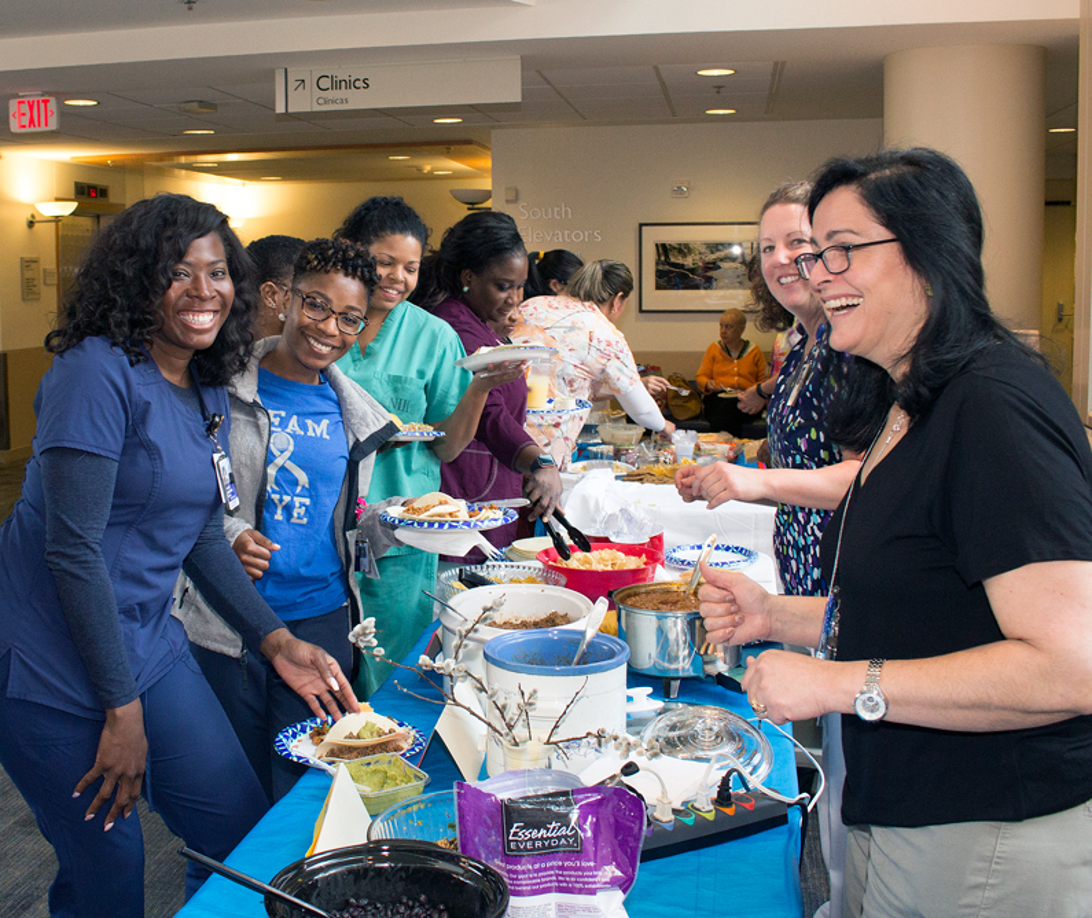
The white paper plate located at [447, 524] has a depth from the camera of 2.9 meters.
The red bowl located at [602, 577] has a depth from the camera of 3.0 meters.
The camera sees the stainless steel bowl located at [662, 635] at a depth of 2.6 meters.
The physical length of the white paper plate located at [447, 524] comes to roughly 0.3 meters.
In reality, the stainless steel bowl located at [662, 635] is 0.2 meters wide.
